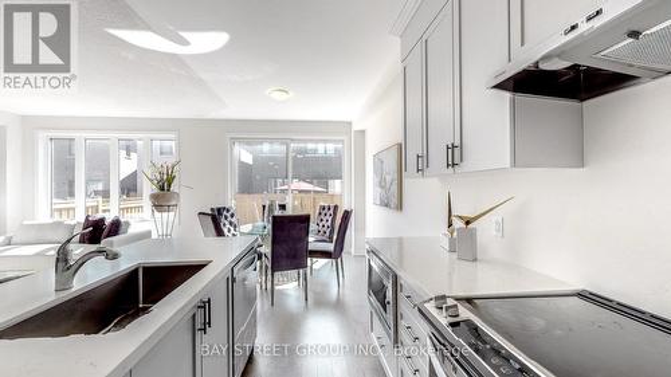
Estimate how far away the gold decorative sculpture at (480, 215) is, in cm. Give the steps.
Edges: (452, 218), (514, 198)
Real size ≈ 37.5 cm
Apparent size = √((514 − 452)² + (218 − 198)²) = 65 px
Focal length ≈ 330 px
Depth = focal length × real size ÷ apparent size = 330 × 37.5 ÷ 65 = 190.4 cm
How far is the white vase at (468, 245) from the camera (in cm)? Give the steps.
Edges: (466, 226), (467, 261)
Real size ≈ 19.7 cm
Apparent size = √((467 − 466)² + (261 − 226)²) = 35 px
Depth = focal length × real size ÷ apparent size = 330 × 19.7 ÷ 35 = 185.7 cm
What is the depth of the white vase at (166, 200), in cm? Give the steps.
Edges: (149, 200), (179, 200)
Real size ≈ 36.8 cm
Apparent size = 179 − 149 = 30 px
Depth = focal length × real size ÷ apparent size = 330 × 36.8 ÷ 30 = 404.8 cm
